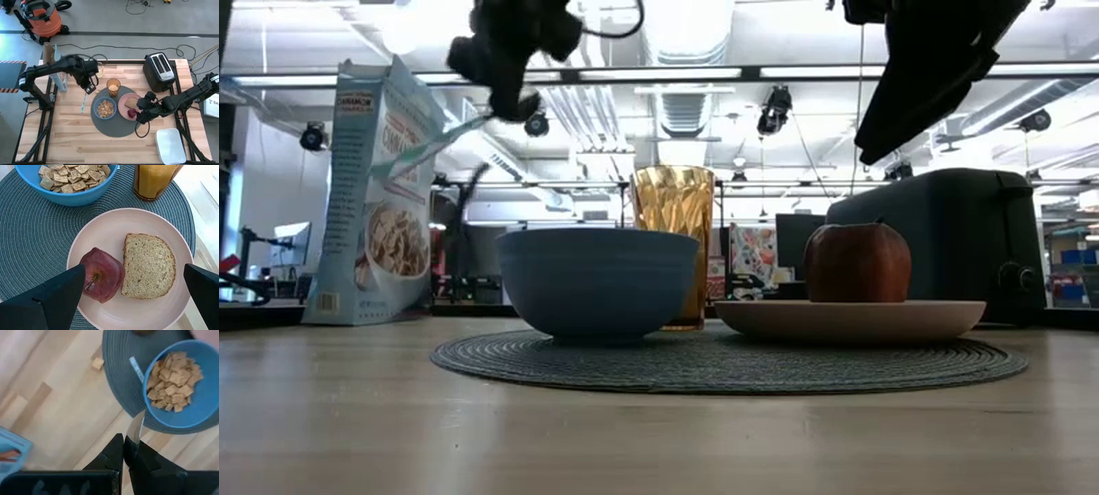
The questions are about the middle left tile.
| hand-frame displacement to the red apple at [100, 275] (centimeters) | left: 4, down: 3, forward: 5 |
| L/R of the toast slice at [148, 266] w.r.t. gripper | right |
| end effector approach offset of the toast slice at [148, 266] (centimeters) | 11 |
